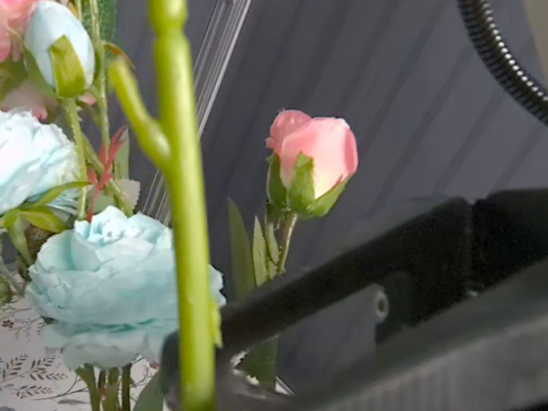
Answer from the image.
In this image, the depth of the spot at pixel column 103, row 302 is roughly 185 mm.
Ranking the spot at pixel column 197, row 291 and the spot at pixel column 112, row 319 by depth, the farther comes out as the spot at pixel column 112, row 319.
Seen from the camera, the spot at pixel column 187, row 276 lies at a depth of 72 mm.
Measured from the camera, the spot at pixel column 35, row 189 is 209 mm away.
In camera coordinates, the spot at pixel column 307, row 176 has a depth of 329 mm.
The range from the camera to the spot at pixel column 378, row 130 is 777 mm.
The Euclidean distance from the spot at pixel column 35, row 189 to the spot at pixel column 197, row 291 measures 162 mm.
